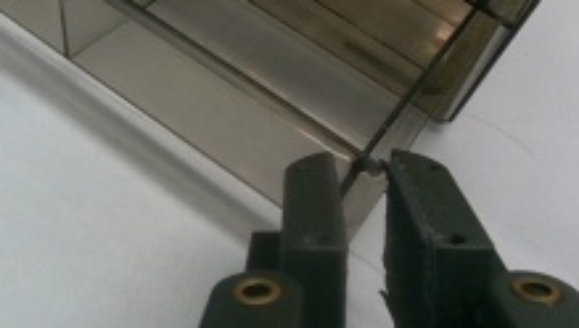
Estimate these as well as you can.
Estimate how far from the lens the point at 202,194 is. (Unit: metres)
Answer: 0.135
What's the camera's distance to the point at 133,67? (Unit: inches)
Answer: 5.3
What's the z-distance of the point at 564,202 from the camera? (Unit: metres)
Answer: 0.158
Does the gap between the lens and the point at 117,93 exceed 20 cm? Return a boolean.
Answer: false
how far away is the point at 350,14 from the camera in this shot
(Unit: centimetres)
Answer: 17.3
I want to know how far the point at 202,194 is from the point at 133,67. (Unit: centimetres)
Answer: 3.4
